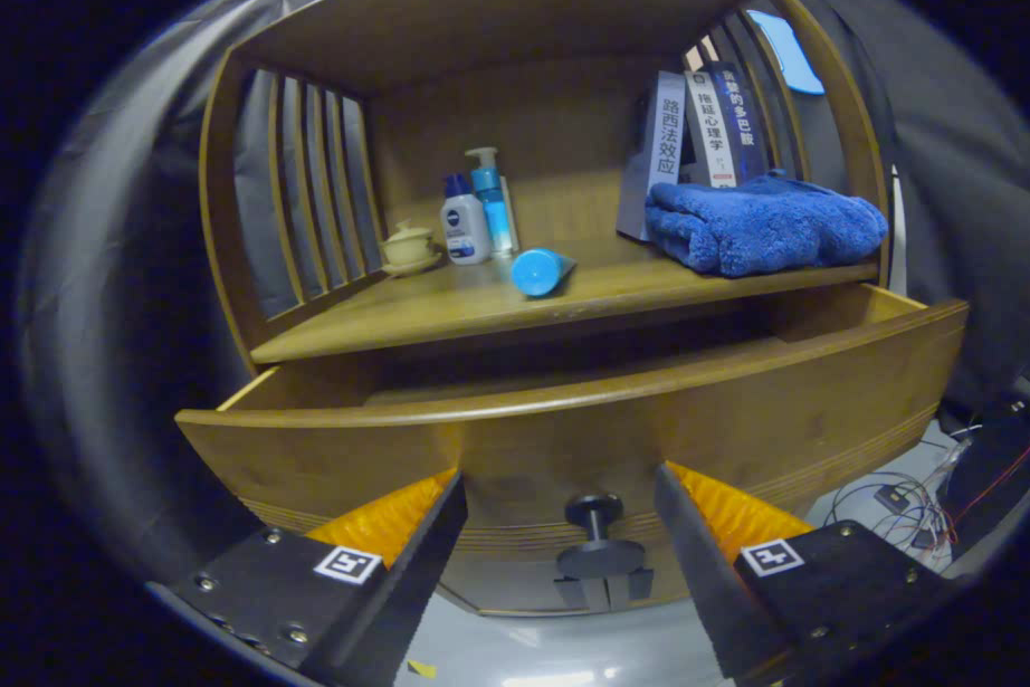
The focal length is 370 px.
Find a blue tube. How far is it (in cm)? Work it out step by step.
Position in the image: (541, 272)
Edges: (513, 262), (564, 285)
Size in the image = sqrt((564 - 513)^2 + (285 - 262)^2) = 56 px
Physical size: about 3.7 cm
Distance = focal length * physical size / size in the image = 370 * 3.7 / 56 = 24.4 cm
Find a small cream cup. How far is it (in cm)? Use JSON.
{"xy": [410, 247], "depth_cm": 44.6}
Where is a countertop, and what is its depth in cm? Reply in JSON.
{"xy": [465, 309], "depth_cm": 24.5}
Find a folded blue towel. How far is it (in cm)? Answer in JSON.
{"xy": [764, 221], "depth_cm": 19.3}
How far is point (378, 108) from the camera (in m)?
0.430
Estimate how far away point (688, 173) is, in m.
0.391
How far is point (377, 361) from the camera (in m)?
0.402
